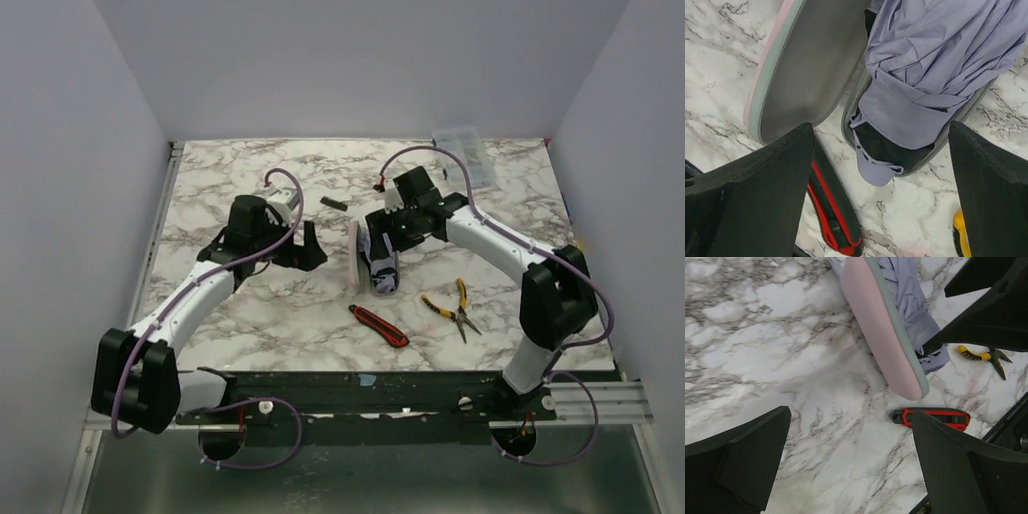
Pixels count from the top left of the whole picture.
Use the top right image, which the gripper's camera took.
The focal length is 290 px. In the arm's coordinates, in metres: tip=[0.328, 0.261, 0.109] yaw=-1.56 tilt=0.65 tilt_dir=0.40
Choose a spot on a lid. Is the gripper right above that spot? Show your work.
Lid: pixel (816, 21)
Spot straight below the gripper: (899, 105)
Gap right in the image ≈ -0.039 m
Gap up in the image ≈ 0.052 m
Image right, in the arm's axes = (cos(yaw), sin(yaw)) = (cos(-1.56), sin(-1.56)) = (0.011, -1.000)
Image up, in the arm's axes = (-sin(yaw), cos(yaw)) = (1.000, 0.011)
Move = gap right * image right + gap up * image up = -0.039 * (0.011, -1.000) + 0.052 * (1.000, 0.011) = (0.052, 0.040) m
New position = tip + move = (0.328, 0.261) + (0.052, 0.040) = (0.380, 0.301) m
Length of the move = sqrt(0.052^2 + 0.040^2) = 0.066 m
Lined up (within 0.02 m)? 0.066 >= 0.02, so no
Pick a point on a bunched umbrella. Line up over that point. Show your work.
Bunched umbrella: pixel (950, 36)
Spot straight below the gripper: (899, 105)
Gap right in the image ≈ 0.031 m
Gap up in the image ≈ 0.045 m
Image right, in the arm's axes = (cos(yaw), sin(yaw)) = (cos(-1.56), sin(-1.56)) = (0.011, -1.000)
Image up, in the arm's axes = (-sin(yaw), cos(yaw)) = (1.000, 0.011)
Move = gap right * image right + gap up * image up = 0.031 * (0.011, -1.000) + 0.045 * (1.000, 0.011) = (0.045, -0.031) m
New position = tip + move = (0.328, 0.261) + (0.045, -0.031) = (0.373, 0.230) m
Length of the move = sqrt(0.045^2 + (-0.031)^2) = 0.055 m
Already lined up (within 0.02 m)? 0.055 >= 0.02, so no
